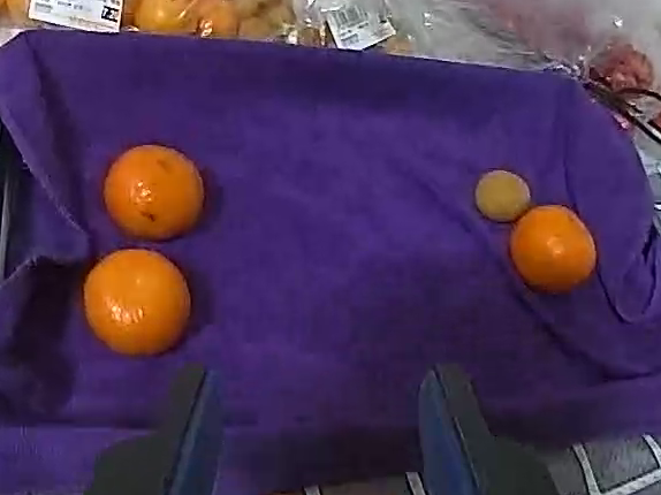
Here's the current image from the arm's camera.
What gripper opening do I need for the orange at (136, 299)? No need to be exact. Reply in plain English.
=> Close to 4 cm.
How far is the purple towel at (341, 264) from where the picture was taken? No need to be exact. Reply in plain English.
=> Maybe 32 cm.
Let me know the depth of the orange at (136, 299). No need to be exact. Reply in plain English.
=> Roughly 25 cm.
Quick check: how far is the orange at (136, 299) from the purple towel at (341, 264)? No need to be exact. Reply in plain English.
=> I'd say 10 cm.
